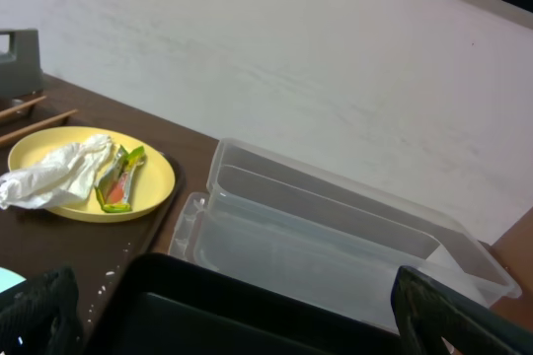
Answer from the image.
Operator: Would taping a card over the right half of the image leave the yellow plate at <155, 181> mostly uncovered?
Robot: yes
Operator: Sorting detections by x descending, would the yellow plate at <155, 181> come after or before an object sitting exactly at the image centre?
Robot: after
